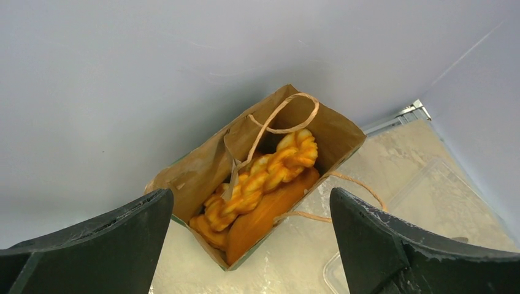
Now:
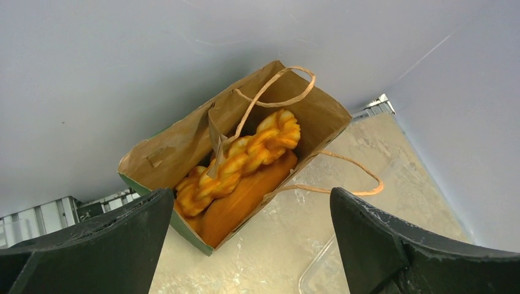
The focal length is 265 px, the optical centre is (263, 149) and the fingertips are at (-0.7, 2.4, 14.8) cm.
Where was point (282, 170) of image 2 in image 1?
[304, 186]
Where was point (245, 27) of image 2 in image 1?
[255, 57]
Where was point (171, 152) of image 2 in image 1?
[192, 175]
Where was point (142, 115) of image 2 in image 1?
[169, 140]
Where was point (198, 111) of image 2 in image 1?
[214, 138]
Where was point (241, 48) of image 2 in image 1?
[254, 75]
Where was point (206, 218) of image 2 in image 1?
[231, 233]
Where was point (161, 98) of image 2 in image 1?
[185, 125]
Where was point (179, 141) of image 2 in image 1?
[200, 165]
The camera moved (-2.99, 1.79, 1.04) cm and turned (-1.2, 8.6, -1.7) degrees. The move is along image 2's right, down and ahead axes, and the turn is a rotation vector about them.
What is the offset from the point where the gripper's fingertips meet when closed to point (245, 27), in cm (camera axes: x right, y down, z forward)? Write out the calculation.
Same point in image 1: (255, 57)
Lens distortion: small
With the camera's turn undone = (255, 57) rotated by (1.2, -8.6, 1.7) degrees = (217, 48)
Disparity in x = 217 − 245 = -28 px
Pixels from centre = 217 − 263 = -46 px
Depth = (focal length × move right − pixels from centre × move ahead) / disparity = (265 × (-2.99) − (-46) × 1.04) / (-28) = (-792.35 − (-47.84)) / (-28) = -744.51 / (-28) = 26.6 cm
Right of the camera = (x − centre x) × depth / focal length = (245 − 263) × 26.6 / 265 = -1.8 cm
Down from the camera = (y − centre y) × depth / focal length = (27 − 149) × 26.6 / 265 = -12.2 cm
Offset = (right, down, depth) − fingertips = (-1.8, -12.2, 26.6) − (-0.7, 2.4, 14.8) = (-1.1, -14.6, 11.8) cm
Is that point where the fingertips would close? no
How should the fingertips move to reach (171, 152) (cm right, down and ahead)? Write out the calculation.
Same point in image 1: (192, 175)
Lens distortion: small
With the camera's turn undone = (192, 175) rotated by (1.2, -8.6, 1.7) degrees = (147, 168)
Disparity in x = 147 − 171 = -24 px
Pixels from centre = 147 − 263 = -116 px
Depth = (focal length × move right − pixels from centre × move ahead) / disparity = (265 × (-2.99) − (-116) × 1.04) / (-24) = (-792.35 − (-120.64)) / (-24) = -671.71 / (-24) = 28.0 cm
Right of the camera = (x − centre x) × depth / focal length = (171 − 263) × 28.0 / 265 = -9.7 cm
Down from the camera = (y − centre y) × depth / focal length = (152 − 149) × 28.0 / 265 = 0.3 cm
Offset = (right, down, depth) − fingertips = (-9.7, 0.3, 28.0) − (-0.7, 2.4, 14.8) = (-9.0, -2.1, 13.2) cm
Is that point where the fingertips would close? no
